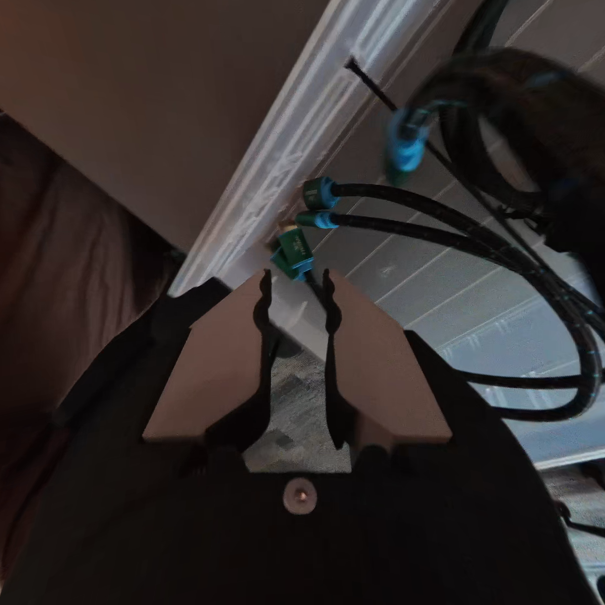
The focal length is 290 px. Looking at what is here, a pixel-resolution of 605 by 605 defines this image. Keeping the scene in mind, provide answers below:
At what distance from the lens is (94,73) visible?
0.201m

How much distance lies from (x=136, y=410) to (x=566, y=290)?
158mm

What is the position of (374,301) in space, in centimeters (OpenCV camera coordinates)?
(6.2, -0.1, 24.5)

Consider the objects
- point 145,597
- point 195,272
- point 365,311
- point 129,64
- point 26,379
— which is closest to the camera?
point 145,597

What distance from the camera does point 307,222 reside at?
0.192 m

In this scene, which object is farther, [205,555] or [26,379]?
[26,379]

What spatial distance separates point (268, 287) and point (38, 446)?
1.474 feet

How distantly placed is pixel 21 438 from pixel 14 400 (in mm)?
52

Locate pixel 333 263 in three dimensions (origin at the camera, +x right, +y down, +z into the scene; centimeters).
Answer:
(2.6, -3.2, 23.6)

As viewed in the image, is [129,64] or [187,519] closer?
[187,519]

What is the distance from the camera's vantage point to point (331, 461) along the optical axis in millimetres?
1888

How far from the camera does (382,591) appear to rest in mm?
41

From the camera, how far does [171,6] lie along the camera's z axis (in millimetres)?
169

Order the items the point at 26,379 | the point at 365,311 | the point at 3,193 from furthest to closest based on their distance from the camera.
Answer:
the point at 26,379 > the point at 3,193 > the point at 365,311

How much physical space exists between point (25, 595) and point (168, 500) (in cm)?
2.1

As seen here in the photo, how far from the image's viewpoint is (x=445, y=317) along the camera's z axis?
0.778 ft

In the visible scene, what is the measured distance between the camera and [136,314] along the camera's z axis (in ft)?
1.594

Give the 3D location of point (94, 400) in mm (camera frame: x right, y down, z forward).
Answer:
(-351, 165, 483)

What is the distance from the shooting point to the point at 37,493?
1.183 feet

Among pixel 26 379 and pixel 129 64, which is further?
pixel 26 379

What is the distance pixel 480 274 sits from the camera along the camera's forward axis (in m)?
0.210

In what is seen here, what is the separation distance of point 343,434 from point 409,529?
0.097ft

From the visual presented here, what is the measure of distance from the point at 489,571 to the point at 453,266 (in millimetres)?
199
